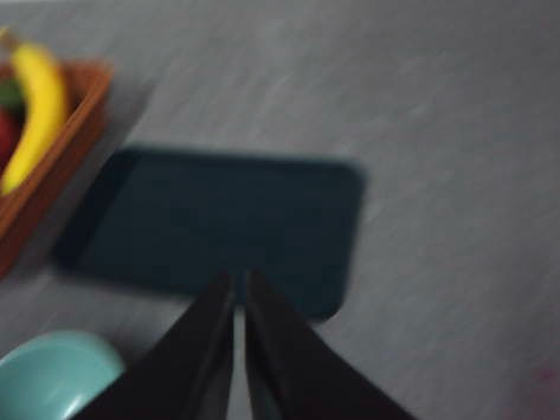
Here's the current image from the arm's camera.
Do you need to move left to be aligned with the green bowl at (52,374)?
Yes.
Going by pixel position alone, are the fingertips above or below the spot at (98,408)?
The fingertips appear above the spot at (98,408) in the shot.
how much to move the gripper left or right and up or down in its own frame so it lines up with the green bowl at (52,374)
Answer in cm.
It's 13.4 centimetres left and 21.5 centimetres down in the gripper's frame.
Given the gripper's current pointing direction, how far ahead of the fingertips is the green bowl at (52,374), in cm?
Something like 20.3 centimetres.
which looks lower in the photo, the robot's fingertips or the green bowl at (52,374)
In the photo, the green bowl at (52,374) appears lower than the robot's fingertips.
